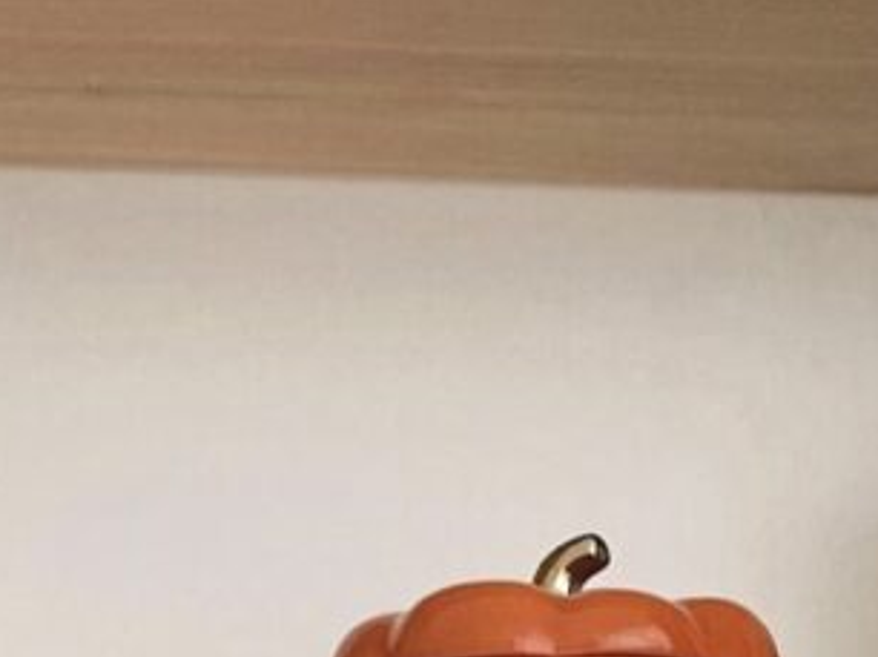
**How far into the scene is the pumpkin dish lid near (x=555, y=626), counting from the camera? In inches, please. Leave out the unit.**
50.7

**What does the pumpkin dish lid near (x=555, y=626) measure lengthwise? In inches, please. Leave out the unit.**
4.2

